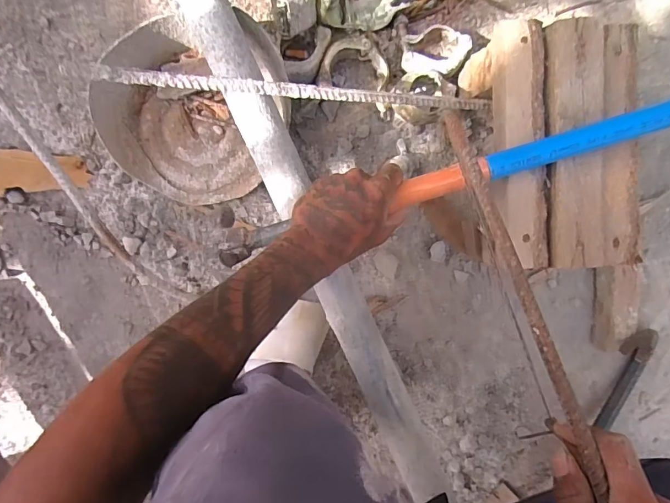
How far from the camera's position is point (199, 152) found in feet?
1.863

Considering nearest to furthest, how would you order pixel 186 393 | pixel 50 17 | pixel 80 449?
pixel 80 449 → pixel 186 393 → pixel 50 17

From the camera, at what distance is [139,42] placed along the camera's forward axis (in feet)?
1.702

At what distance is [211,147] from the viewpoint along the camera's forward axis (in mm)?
569

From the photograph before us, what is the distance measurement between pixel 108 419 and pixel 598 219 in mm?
462

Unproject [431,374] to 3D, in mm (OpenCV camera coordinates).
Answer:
(140, 179, 632)

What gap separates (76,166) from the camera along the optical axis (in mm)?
565

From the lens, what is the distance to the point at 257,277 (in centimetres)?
34.8

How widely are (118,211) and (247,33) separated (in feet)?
0.924

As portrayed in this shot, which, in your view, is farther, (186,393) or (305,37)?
(305,37)

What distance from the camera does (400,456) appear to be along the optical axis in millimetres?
505

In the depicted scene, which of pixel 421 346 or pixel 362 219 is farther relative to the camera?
pixel 421 346

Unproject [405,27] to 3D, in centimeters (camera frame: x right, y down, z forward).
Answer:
(9.1, -29.0, 56.3)

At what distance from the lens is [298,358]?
535mm

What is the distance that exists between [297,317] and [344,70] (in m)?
0.330

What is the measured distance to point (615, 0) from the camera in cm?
58.9

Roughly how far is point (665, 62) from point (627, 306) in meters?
0.346

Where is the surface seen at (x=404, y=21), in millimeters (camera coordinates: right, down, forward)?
(90, -297, 562)

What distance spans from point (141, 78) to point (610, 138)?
415 millimetres

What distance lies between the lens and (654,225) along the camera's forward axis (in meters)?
0.635

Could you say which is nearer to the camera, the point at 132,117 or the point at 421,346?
the point at 132,117

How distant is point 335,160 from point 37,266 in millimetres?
417

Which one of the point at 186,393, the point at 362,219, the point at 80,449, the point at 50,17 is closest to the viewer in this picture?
the point at 80,449
